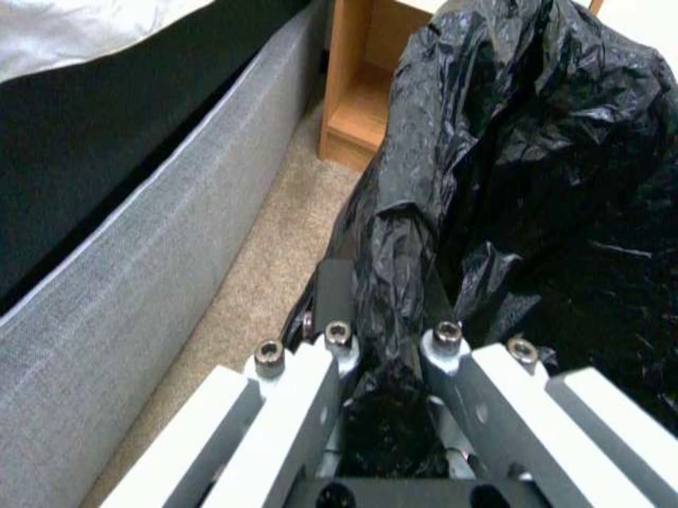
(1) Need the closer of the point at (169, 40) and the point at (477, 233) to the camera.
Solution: point at (477, 233)
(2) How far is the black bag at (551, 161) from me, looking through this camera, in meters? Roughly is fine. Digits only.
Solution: 0.17
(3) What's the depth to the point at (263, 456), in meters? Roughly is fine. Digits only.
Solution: 0.07
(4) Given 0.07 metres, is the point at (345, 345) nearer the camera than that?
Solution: No.
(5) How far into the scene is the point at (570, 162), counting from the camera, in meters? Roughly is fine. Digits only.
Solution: 0.17
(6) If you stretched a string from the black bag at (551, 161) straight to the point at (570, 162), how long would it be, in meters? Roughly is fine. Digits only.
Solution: 0.01
